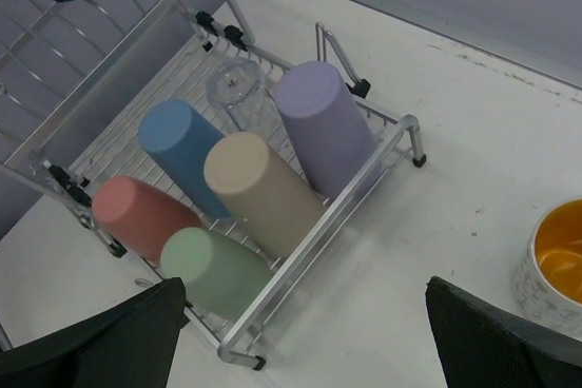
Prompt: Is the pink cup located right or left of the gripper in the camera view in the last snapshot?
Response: Left

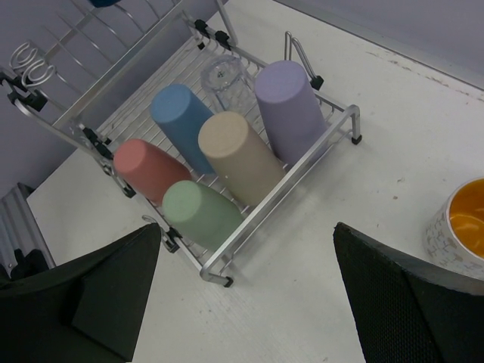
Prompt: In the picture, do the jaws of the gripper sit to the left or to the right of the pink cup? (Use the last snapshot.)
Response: Right

